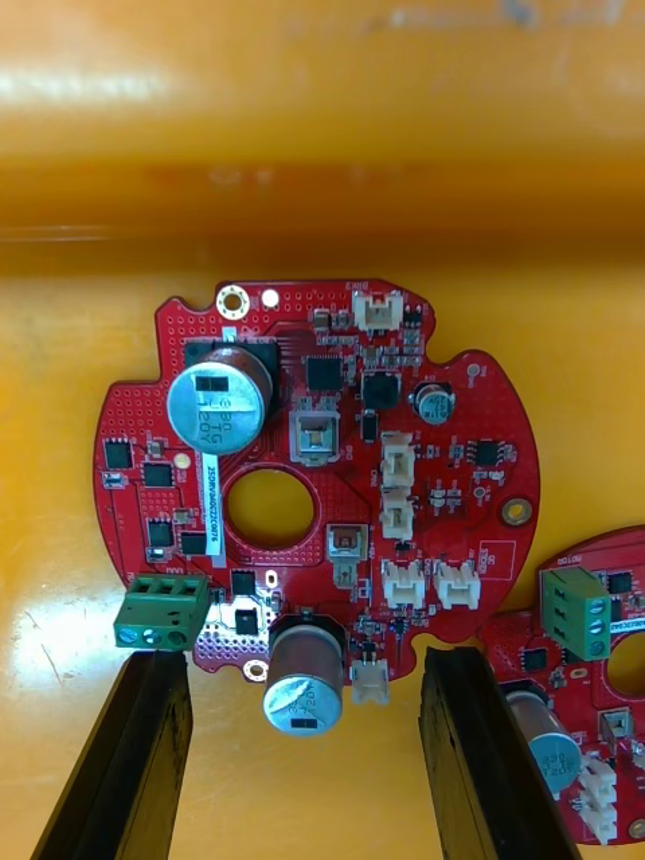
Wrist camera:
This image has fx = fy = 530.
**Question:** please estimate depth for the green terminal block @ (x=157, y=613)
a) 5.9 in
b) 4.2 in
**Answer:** b

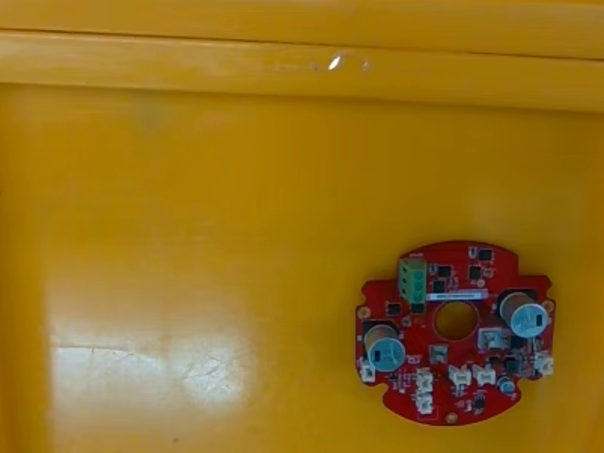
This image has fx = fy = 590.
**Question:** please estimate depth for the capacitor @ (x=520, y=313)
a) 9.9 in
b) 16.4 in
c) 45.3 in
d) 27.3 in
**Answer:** a

